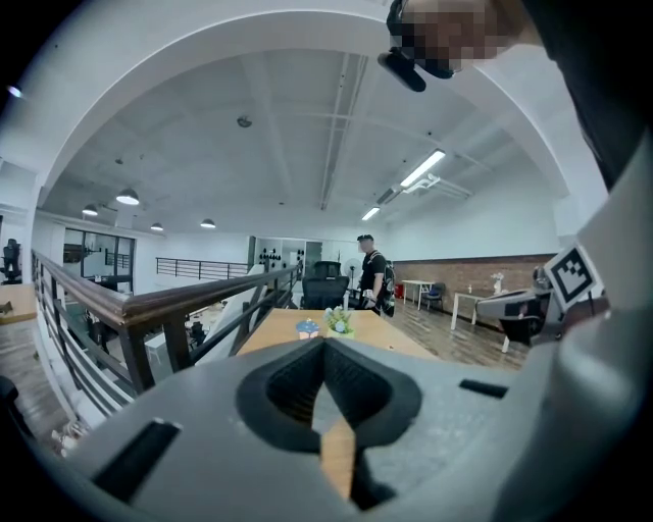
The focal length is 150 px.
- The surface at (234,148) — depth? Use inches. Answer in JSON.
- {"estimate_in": 96}
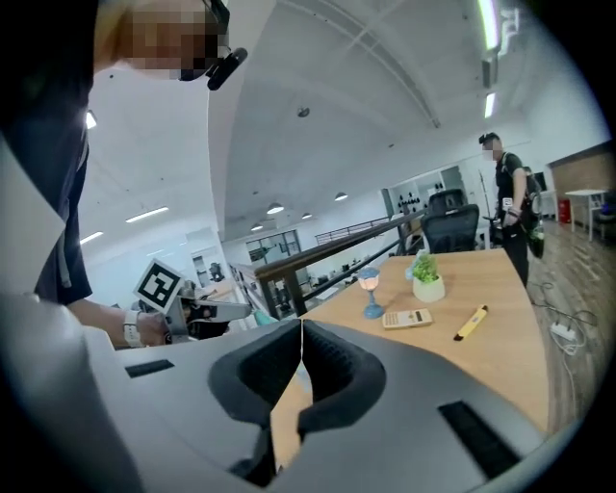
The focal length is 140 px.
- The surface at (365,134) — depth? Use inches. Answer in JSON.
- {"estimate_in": 121}
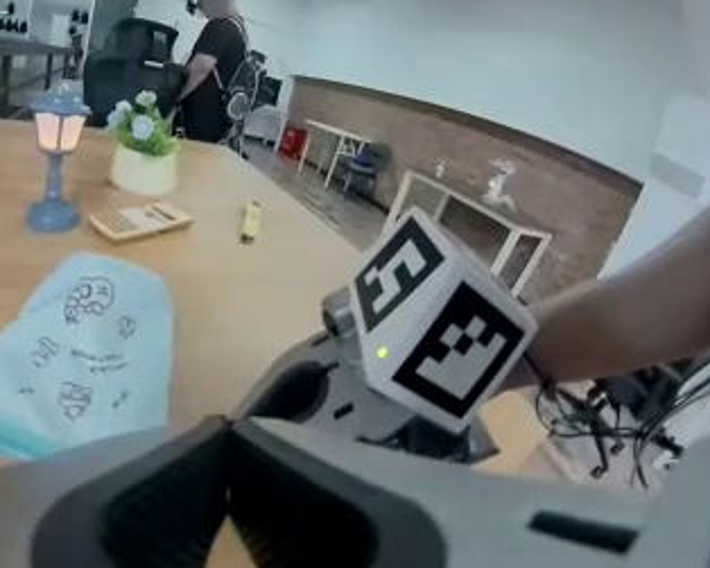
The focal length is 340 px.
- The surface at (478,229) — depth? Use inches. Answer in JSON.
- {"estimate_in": 136}
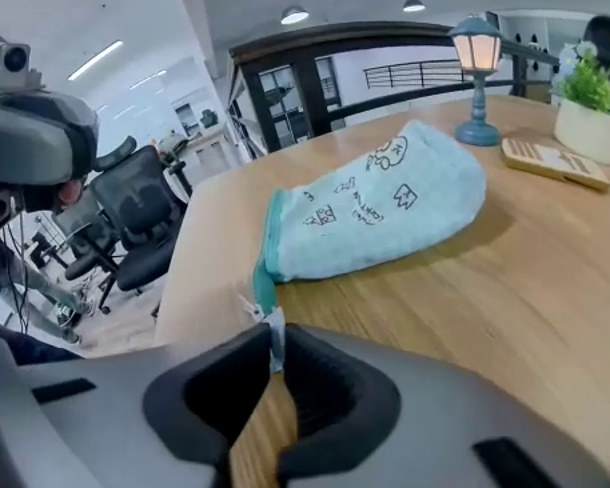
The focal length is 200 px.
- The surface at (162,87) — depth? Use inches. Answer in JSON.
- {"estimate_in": 105}
